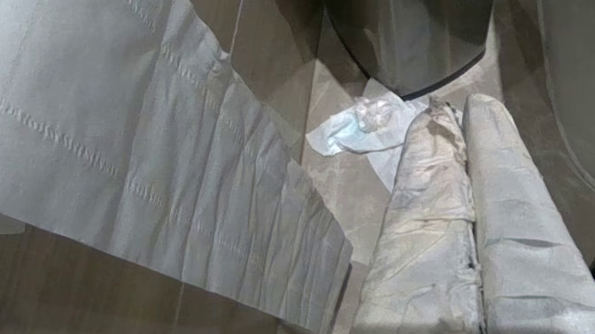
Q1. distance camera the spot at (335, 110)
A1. 83.7 cm

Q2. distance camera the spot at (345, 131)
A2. 80.8 cm

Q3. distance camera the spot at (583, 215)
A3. 67.7 cm

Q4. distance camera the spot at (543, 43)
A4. 78.2 cm

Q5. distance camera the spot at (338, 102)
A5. 84.1 cm

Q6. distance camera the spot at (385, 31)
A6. 68.2 cm

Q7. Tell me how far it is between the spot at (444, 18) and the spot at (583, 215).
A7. 30.4 cm

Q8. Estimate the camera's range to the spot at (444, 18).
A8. 67.3 cm

